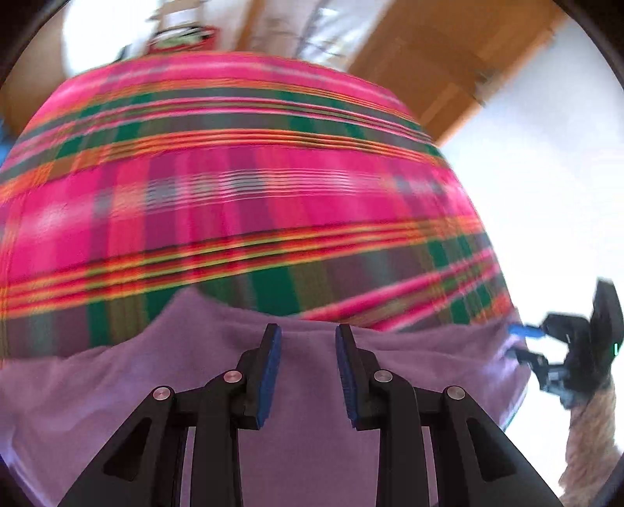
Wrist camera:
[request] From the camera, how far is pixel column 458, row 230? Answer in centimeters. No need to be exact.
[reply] 35 cm
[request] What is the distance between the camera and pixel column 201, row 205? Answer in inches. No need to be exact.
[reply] 8 in
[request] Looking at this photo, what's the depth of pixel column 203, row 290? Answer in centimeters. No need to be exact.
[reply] 18 cm
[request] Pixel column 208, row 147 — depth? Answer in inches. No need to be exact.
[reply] 9 in
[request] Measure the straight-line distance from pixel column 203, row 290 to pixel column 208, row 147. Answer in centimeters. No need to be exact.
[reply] 16 cm
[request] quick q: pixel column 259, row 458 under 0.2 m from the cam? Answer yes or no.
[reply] Yes
